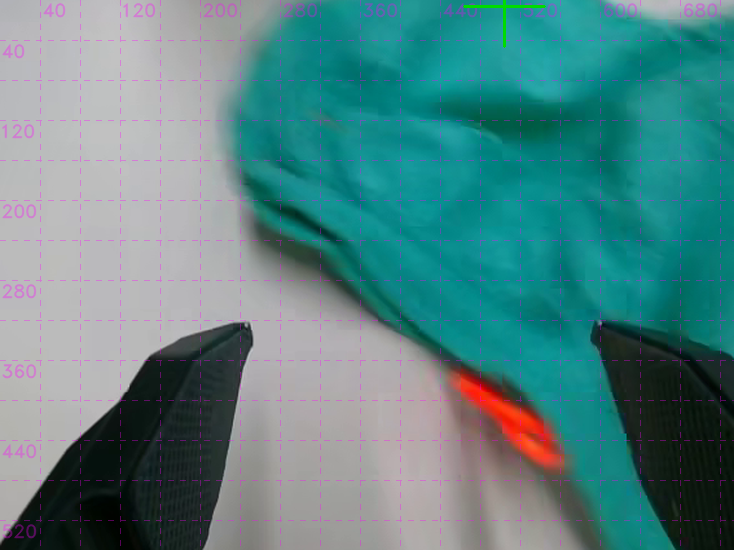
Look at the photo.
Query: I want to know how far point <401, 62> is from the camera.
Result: 22.1 centimetres.
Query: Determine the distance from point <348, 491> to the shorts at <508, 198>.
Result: 13.5 centimetres.
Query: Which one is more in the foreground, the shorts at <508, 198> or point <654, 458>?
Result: Point <654, 458>.
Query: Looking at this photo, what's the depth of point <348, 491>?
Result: 16.4 centimetres.
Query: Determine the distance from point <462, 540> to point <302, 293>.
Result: 10.2 centimetres.
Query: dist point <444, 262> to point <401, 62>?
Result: 9.1 centimetres.
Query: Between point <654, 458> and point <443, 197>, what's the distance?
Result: 14.1 centimetres.
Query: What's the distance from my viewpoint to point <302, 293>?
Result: 18.2 centimetres.
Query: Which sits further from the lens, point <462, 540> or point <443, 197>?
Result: Point <443, 197>.
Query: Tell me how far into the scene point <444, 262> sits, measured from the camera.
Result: 19.8 centimetres.
